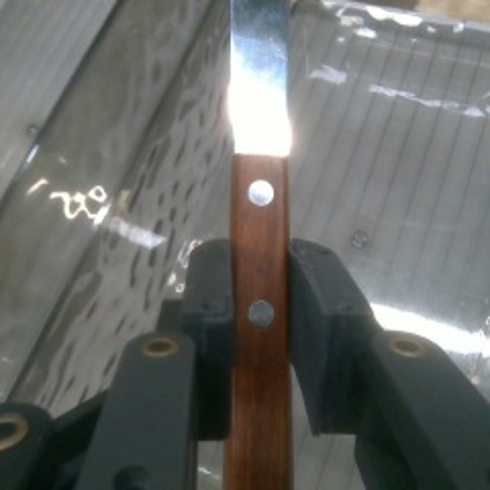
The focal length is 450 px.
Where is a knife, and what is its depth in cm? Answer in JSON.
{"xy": [258, 450], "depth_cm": 8.1}
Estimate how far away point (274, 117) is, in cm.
8.6
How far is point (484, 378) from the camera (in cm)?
17.2
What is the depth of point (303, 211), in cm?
20.6
